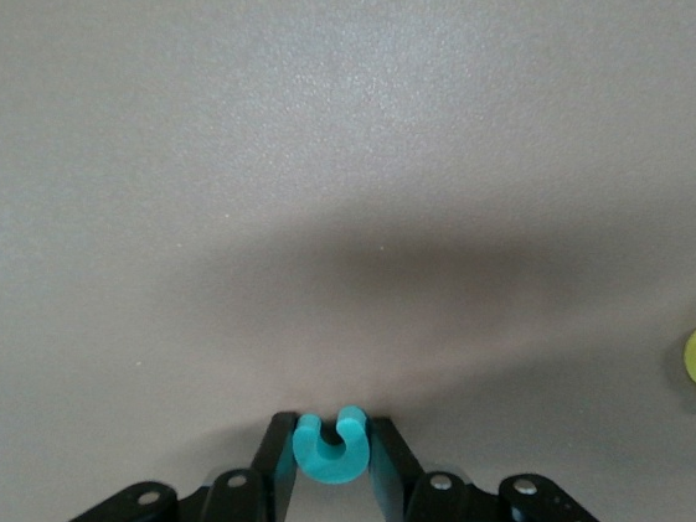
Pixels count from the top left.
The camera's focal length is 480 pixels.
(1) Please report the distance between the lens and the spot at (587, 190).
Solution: 132 millimetres
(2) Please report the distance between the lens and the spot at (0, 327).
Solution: 163 millimetres
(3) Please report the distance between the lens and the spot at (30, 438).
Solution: 169 millimetres
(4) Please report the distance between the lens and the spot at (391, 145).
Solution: 136 millimetres
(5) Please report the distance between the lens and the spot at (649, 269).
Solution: 133 millimetres
